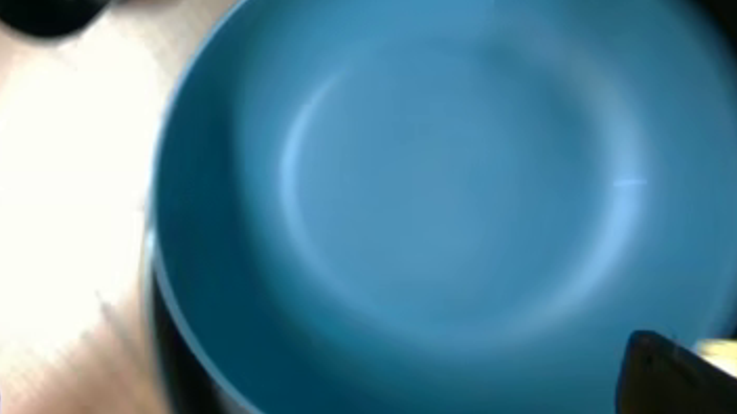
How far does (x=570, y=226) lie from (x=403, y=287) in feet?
0.238

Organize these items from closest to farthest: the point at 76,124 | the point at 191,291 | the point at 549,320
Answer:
the point at 191,291 → the point at 76,124 → the point at 549,320

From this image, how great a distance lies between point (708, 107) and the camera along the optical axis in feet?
0.793

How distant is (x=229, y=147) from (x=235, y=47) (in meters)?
0.045

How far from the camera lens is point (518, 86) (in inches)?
10.42

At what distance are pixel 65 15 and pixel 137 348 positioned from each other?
153 mm

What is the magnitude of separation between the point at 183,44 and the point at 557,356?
0.642 ft

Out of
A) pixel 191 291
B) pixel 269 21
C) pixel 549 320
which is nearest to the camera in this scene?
pixel 269 21

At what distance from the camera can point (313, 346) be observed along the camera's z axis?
29.4cm

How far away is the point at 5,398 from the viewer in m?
0.322

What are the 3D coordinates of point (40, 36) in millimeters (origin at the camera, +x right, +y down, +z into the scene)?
(-113, -58, 220)

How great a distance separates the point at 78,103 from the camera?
272mm

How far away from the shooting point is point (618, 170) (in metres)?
0.272

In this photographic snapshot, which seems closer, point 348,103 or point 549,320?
point 348,103

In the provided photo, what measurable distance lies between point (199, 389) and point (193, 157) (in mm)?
122

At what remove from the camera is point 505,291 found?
0.967ft

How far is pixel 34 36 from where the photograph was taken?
21.9 cm

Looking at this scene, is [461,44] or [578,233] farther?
[578,233]

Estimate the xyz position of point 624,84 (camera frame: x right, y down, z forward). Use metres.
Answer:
(0.095, -0.046, 0.258)

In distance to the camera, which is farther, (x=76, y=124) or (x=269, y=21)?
(x=76, y=124)

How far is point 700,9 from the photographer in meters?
0.254

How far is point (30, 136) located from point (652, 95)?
249 millimetres

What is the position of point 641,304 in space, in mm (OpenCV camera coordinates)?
(103, 36, 273)
